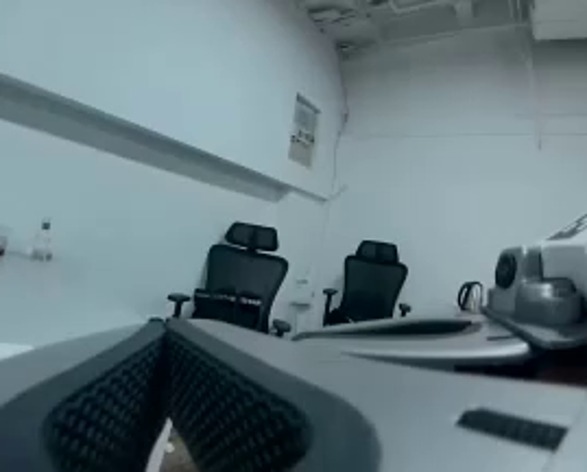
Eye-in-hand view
> What's the distance from my viewpoint to the spot at pixel <348, 206>?
A) 5.3 metres B) 3.3 metres C) 8.3 metres D) 13.0 metres
B
> the spot at pixel <33, 182> or the spot at pixel <472, 197> nearer to camera
A) the spot at pixel <33, 182> B) the spot at pixel <472, 197>
A
> I want to know how far the spot at pixel <348, 206> is from the spot at pixel <365, 71>.
A) 1.5 metres B) 1.0 metres
A
> Range to the spot at pixel <365, 71>?
A) 5.7 metres B) 3.4 metres C) 9.4 metres
B
> In this picture, how far from the camera is the spot at pixel <350, 228>?
A) 3.3 metres B) 1.6 metres C) 7.0 metres
A
